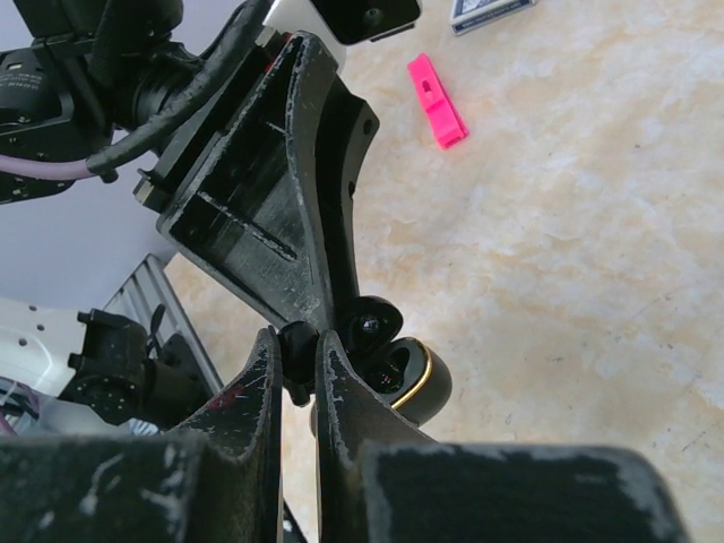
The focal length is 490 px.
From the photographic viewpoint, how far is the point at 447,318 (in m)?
0.408

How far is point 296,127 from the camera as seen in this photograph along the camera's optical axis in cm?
18.5

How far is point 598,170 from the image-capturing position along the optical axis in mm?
397

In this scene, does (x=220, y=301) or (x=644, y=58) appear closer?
(x=644, y=58)

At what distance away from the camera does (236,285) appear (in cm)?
18.5

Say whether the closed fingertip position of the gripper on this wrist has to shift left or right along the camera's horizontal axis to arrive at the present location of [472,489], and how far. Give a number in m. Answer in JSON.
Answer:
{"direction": "right", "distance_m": 0.025}

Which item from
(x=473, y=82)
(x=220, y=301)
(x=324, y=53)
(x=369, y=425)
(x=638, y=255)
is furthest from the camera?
(x=220, y=301)

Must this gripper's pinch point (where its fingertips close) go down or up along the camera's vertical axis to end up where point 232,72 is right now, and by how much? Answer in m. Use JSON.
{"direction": "up", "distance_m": 0.102}

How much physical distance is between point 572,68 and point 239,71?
1.224 ft

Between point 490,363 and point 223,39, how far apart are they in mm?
283

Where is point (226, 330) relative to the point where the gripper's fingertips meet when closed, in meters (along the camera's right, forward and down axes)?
(-0.140, 0.410, 0.048)

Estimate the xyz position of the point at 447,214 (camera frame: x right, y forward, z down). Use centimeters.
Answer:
(7.7, 46.0, -5.3)

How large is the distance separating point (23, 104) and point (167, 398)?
33.3cm

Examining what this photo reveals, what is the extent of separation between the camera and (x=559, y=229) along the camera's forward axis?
392 mm

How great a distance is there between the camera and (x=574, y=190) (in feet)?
1.315

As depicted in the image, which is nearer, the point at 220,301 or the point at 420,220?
the point at 420,220

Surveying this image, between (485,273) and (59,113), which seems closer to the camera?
(59,113)

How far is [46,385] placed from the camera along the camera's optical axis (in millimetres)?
397

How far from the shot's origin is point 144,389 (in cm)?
45.8

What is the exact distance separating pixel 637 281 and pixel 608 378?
70 millimetres

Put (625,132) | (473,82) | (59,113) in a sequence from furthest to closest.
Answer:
(473,82) > (625,132) > (59,113)

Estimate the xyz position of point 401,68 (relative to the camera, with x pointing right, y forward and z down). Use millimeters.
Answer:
(47, 612, -251)

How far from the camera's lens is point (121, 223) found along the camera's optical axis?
0.709m

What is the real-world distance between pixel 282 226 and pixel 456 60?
0.451 metres

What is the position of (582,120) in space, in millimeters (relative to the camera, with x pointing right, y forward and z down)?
(184, 428, -127)

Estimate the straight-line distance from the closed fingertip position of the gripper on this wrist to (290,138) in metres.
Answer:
0.081

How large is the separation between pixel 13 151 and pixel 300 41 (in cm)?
16.1
